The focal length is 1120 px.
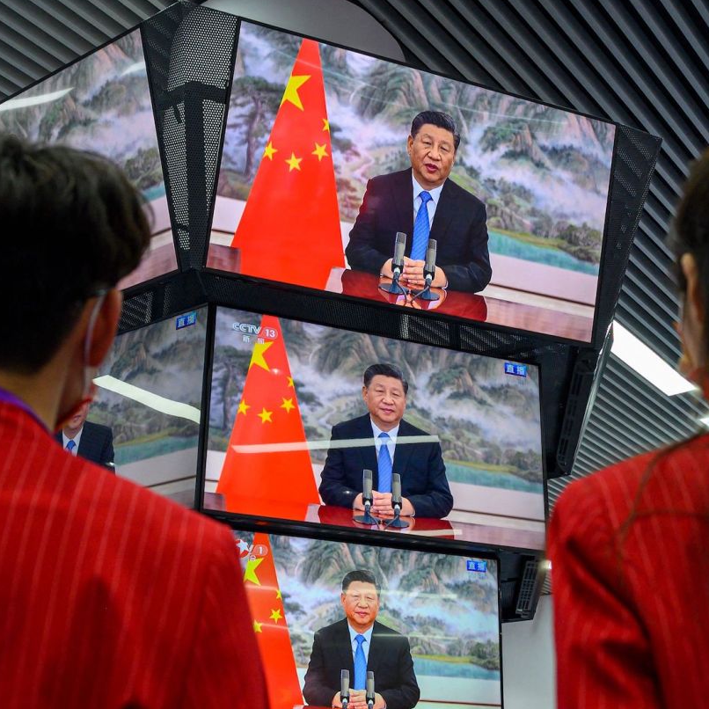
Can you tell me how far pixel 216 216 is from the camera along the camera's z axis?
14.7ft

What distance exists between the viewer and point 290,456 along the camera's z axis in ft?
14.7

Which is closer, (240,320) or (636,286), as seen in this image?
(240,320)

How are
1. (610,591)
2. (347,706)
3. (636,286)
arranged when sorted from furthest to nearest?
(636,286) → (347,706) → (610,591)

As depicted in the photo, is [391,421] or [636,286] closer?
[391,421]

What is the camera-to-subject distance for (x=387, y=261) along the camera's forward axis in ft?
15.7

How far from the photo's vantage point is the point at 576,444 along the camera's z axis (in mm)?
5387

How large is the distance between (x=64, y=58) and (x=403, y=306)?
3434 millimetres

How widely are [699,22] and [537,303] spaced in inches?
105

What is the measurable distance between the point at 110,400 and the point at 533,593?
207cm

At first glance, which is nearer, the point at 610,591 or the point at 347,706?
the point at 610,591

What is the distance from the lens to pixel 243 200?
179 inches

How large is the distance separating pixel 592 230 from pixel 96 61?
93.5 inches

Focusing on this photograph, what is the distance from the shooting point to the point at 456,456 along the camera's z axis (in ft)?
16.0

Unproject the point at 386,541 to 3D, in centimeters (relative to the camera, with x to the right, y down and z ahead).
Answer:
(13, 77, 464)

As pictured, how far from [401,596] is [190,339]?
4.49 feet

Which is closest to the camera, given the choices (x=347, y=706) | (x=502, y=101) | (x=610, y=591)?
(x=610, y=591)

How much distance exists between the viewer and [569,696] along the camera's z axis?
3.49ft

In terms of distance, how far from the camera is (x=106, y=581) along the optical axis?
1.07 meters

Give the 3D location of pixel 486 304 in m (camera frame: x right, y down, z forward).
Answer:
(0.58, -0.22, 4.97)

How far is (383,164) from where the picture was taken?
194 inches

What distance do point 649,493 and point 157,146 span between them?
3.73 meters

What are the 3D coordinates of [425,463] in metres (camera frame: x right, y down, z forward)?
(0.30, 0.47, 4.80)
